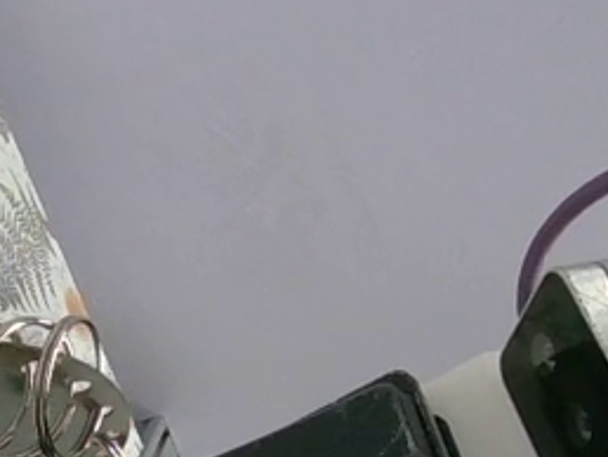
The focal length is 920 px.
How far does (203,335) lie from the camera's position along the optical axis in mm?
780

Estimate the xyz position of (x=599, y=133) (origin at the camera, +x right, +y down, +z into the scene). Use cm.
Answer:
(21.6, -6.8, 75.0)

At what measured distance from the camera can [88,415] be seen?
14.7 centimetres

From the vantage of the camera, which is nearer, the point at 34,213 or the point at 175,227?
the point at 34,213

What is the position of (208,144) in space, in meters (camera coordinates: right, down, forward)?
(-0.078, -0.066, 0.752)

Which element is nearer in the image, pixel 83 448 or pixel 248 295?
pixel 83 448

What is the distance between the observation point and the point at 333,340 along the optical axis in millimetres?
783

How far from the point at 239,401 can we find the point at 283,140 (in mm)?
226

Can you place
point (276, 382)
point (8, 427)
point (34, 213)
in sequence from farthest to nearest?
point (276, 382) → point (34, 213) → point (8, 427)

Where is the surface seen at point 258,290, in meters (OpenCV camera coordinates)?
(-0.039, 0.053, 0.775)

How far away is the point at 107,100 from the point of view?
2.433ft

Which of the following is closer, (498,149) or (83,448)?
(83,448)

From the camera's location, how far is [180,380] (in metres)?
0.787

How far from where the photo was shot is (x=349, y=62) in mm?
743

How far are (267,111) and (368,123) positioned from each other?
79 mm

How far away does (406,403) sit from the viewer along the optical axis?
8.58 inches

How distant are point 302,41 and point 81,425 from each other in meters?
0.620

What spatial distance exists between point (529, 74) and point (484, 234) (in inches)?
4.84

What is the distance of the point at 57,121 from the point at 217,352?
0.235 metres

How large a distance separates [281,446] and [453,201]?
565 millimetres

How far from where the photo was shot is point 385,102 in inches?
29.45

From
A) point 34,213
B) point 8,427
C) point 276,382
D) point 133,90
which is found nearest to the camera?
point 8,427

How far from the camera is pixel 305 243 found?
76.7 cm
